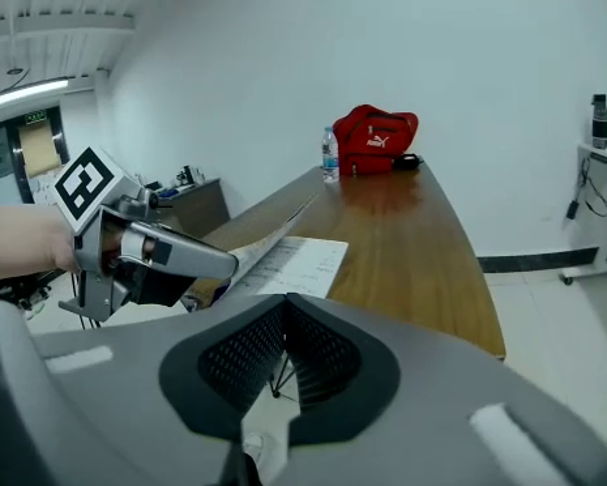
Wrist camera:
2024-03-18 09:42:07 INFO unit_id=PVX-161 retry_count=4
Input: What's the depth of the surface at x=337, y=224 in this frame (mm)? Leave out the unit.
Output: 442
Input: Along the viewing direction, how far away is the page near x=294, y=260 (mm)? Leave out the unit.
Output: 341
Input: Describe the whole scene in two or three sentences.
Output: A wide-angle view shows a long brown wooden table against a pale wall, with a red Puma bag and a clear water bottle near its far end. On the left, a person's arm reaches in beside a grey gripper with a black-and-white square marker, which is at the raised edge of some white pages. The camera's own grey and black gripper fills the bottom of the view, and a cabinet and a doorway are visible in the background on the left.
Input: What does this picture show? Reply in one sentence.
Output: A hand-held gripper is turning or holding a sheet of paper at a wooden table, with a red bag and a plastic bottle further along it.
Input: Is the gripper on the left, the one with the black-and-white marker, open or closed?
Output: It looks closed.
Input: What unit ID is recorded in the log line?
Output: The unit ID recorded is PVX-161.
